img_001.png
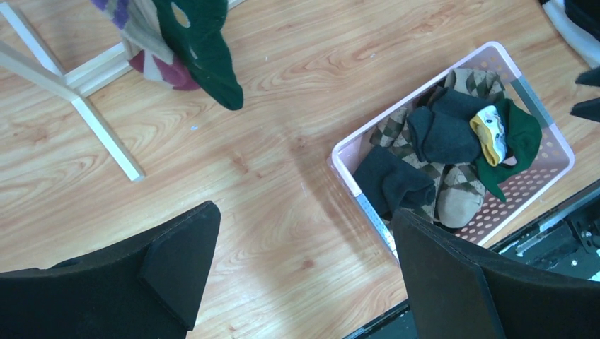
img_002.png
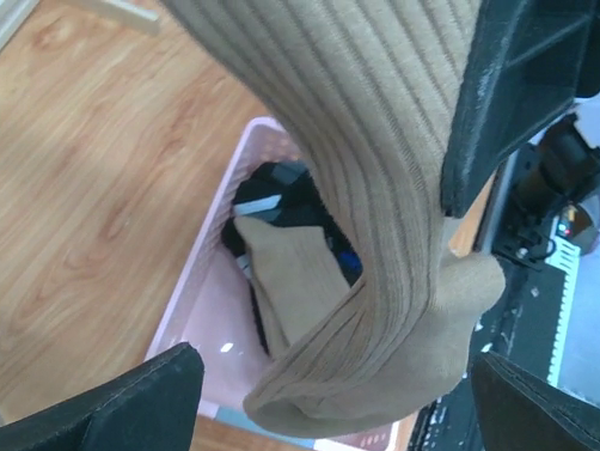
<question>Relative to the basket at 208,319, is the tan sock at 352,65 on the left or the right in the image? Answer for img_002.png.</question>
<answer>Right</answer>
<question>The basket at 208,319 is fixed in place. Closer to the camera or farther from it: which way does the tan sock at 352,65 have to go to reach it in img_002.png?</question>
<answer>Farther</answer>
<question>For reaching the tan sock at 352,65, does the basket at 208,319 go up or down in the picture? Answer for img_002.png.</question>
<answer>Up</answer>
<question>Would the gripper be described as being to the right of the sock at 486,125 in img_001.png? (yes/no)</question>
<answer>No</answer>
